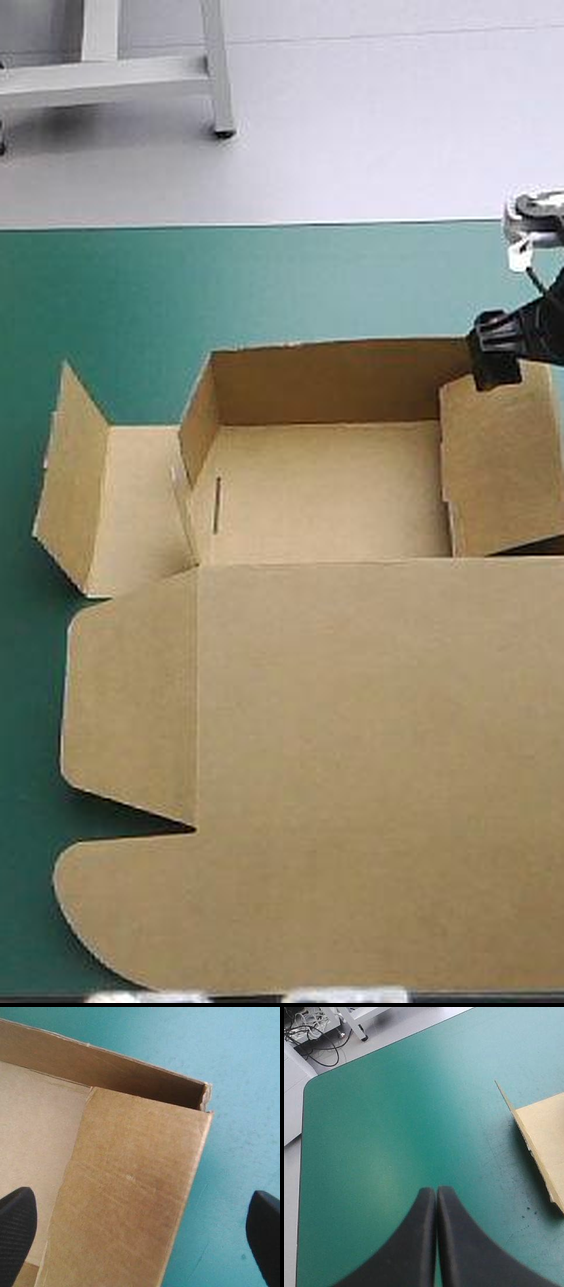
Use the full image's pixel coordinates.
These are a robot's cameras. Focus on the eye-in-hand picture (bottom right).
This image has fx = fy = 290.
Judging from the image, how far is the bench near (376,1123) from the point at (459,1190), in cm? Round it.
Around 22 cm.
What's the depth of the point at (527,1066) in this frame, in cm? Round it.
I'd estimate 50 cm.
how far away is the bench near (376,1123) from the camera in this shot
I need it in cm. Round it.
It's 56 cm away.
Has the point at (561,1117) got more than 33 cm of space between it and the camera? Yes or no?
yes
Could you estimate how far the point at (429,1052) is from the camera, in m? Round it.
Looks like 0.60 m.
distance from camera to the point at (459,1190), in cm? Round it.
It's 44 cm away.
